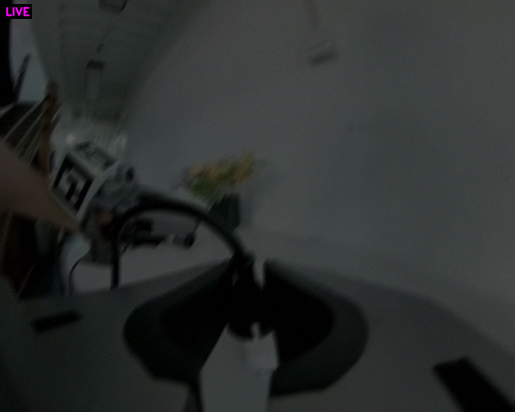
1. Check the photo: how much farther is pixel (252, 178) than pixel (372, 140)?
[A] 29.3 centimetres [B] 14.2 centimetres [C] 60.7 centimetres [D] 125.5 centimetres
A
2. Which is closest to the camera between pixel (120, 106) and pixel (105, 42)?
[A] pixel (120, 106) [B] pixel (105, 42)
B
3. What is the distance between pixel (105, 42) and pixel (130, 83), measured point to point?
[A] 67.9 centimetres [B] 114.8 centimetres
B
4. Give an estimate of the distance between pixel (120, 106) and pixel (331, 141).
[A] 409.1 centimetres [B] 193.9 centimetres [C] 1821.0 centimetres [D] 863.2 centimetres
A
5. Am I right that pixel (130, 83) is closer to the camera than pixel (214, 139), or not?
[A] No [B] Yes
A
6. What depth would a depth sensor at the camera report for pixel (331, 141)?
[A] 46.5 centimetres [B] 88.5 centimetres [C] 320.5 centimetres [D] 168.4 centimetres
A
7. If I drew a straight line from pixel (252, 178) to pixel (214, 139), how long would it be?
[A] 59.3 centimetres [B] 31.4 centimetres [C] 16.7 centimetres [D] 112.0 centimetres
B
